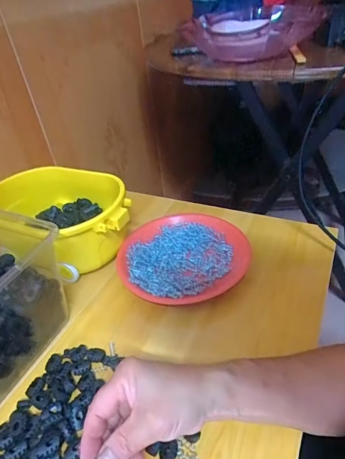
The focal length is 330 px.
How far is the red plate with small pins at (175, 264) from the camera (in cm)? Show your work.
Edges: (115, 261), (250, 261)
Actual size ≈ 20.6 cm
Size in pixels = 250 − 115 = 135 px
Depth = focal length × actual size ÷ size in pixels = 330 × 20.6 ÷ 135 = 50.4 cm
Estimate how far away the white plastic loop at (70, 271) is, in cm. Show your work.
Edges: (58, 273), (79, 273)
Actual size ≈ 3.1 cm
Size in pixels = 79 − 58 = 21 px
Depth = focal length × actual size ÷ size in pixels = 330 × 3.1 ÷ 21 = 48.7 cm
